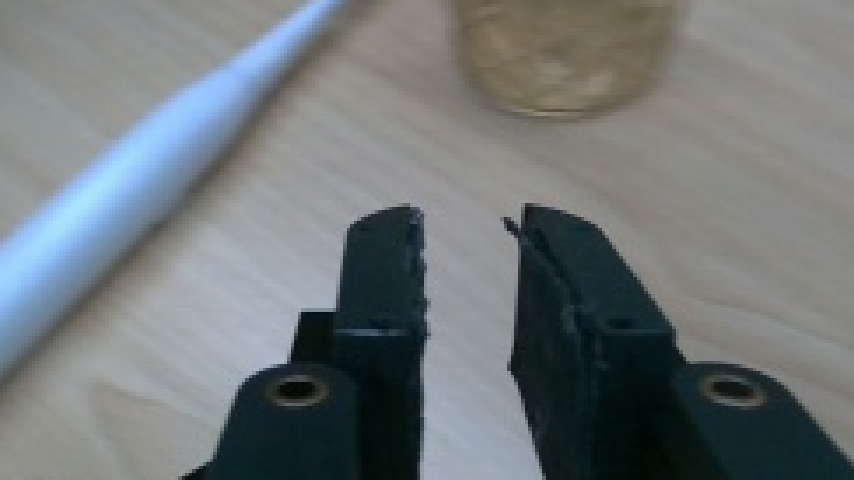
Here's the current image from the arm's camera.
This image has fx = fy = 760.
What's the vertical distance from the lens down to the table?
18.0cm.

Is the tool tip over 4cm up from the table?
Yes.

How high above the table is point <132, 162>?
1.9cm.

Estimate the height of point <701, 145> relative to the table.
0.0cm.

